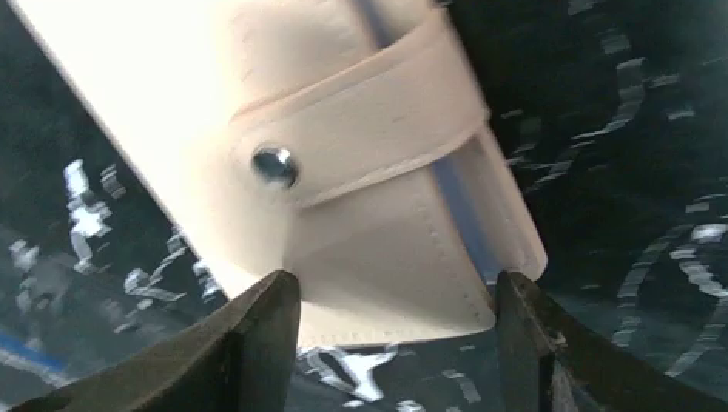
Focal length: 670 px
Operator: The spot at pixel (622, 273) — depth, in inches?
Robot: I'd estimate 5.5in.
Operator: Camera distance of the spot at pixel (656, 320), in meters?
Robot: I'd say 0.145m.
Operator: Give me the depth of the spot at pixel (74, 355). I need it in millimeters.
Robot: About 261mm from the camera.
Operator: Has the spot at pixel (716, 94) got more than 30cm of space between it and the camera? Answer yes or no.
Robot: no
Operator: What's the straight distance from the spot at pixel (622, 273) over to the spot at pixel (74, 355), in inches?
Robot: It's about 8.2in.
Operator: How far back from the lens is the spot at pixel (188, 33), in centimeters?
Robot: 12.0cm, roughly.
